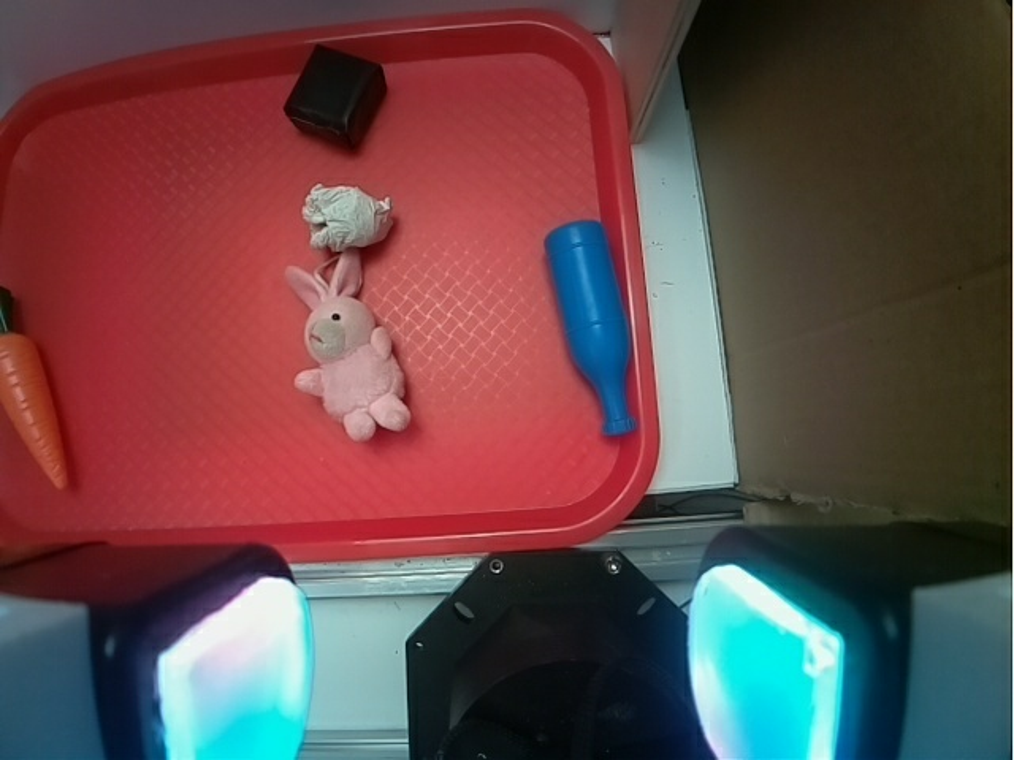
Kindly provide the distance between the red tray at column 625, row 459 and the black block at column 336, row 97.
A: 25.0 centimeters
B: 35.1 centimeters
A
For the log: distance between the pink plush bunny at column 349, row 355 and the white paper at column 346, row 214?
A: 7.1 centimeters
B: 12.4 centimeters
A
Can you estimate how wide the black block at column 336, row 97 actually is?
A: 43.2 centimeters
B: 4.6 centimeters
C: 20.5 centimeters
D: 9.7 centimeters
B
